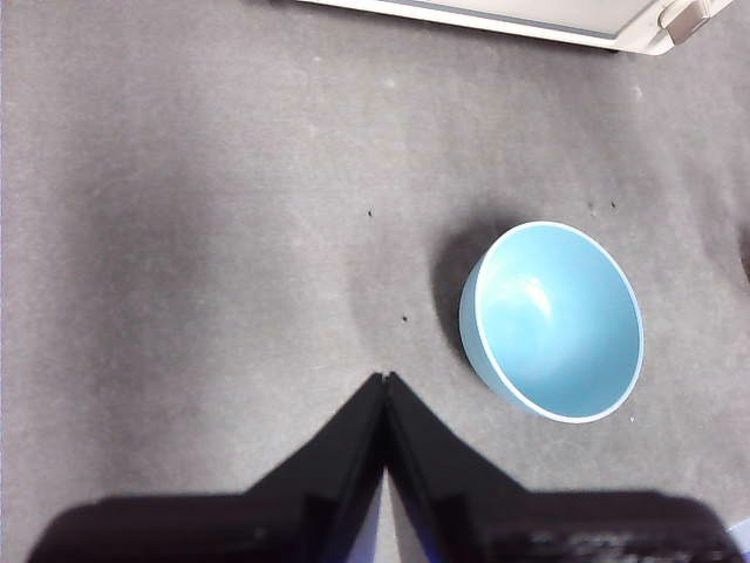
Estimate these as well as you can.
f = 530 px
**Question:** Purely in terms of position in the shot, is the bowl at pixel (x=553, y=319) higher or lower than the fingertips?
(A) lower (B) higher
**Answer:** (B)

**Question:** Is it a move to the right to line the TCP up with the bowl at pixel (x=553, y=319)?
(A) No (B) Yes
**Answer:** (B)

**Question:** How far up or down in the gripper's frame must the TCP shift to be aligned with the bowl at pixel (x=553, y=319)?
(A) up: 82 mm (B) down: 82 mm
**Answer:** (B)

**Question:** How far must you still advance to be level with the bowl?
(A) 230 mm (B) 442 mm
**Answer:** (A)

